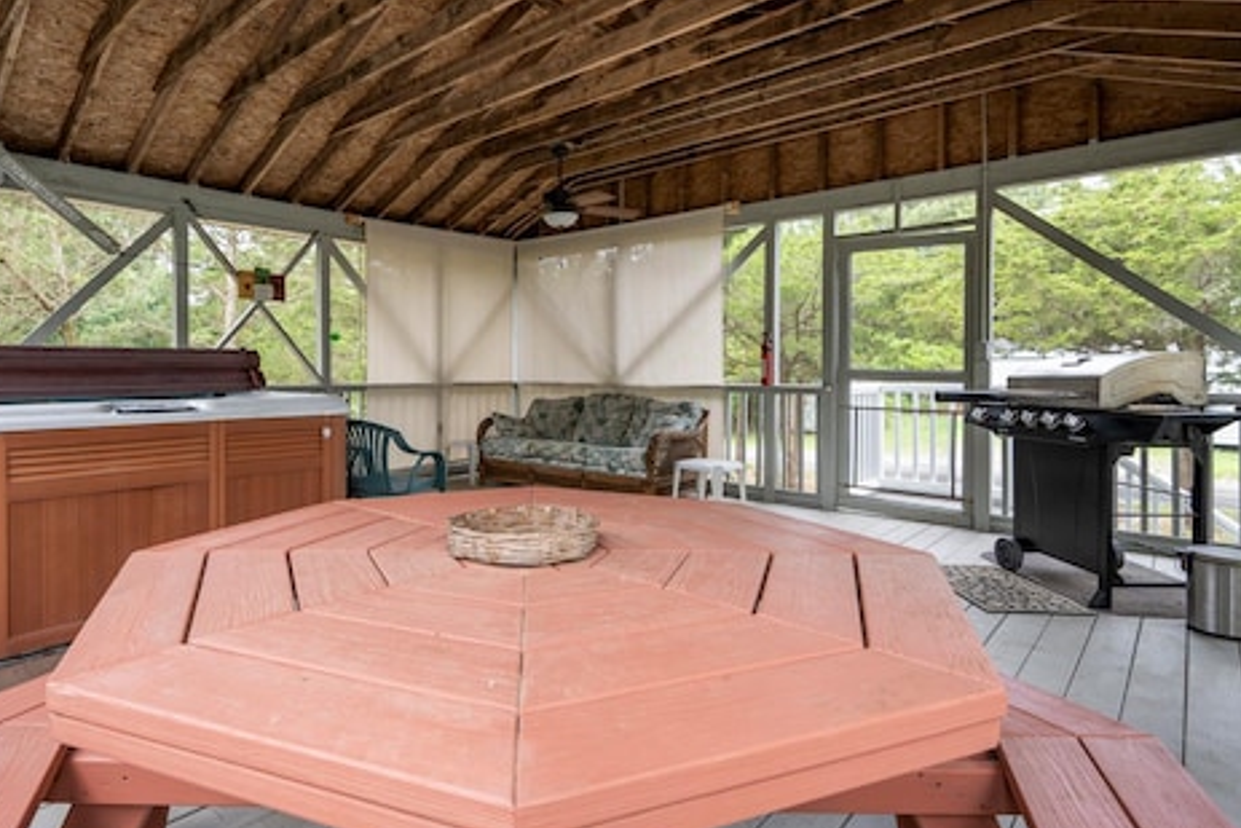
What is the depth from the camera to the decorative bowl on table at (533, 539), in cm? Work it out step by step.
Edge pixels: (446, 536), (601, 536)
Actual size across the view ≈ 31.9 cm
Size in pixels = 601 − 446 = 155 px
Focal length ≈ 710 px
Depth = focal length × actual size ÷ size in pixels = 710 × 31.9 ÷ 155 = 146.1 cm
